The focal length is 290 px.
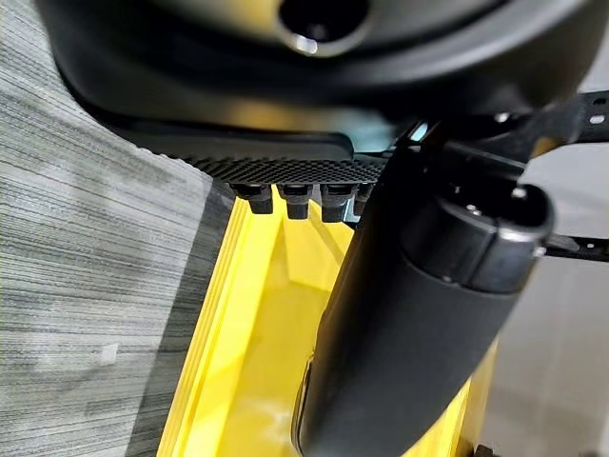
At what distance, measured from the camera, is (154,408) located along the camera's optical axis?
650mm

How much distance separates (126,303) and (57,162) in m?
0.282

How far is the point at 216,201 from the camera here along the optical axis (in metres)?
0.703

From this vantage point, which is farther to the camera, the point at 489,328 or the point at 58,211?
the point at 58,211

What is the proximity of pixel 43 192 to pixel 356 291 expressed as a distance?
0.602m

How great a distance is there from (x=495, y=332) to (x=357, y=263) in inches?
1.39

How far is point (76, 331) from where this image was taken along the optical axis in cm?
51.9

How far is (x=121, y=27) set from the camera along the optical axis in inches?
1.57

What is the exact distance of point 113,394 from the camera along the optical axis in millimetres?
583

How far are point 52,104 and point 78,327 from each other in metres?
0.384

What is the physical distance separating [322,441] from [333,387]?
2.7 cm

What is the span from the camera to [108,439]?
585 mm

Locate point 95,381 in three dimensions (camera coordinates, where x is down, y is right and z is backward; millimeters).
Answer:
(273, -432, -554)

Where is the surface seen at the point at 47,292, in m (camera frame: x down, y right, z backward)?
(0.087, -0.456, -0.478)

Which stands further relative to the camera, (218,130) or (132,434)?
(132,434)

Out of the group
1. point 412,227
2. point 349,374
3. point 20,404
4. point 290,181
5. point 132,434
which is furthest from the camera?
point 132,434

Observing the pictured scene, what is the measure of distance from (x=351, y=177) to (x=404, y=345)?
0.183 feet

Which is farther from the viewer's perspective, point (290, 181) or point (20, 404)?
point (20, 404)

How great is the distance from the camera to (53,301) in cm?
48.8

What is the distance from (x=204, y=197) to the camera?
0.676m

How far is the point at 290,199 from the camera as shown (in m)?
0.167

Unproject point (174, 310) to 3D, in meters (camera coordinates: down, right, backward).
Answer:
(0.160, -0.328, -0.657)

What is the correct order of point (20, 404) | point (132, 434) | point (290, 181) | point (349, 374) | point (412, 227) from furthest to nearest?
point (132, 434) > point (20, 404) > point (290, 181) > point (349, 374) > point (412, 227)
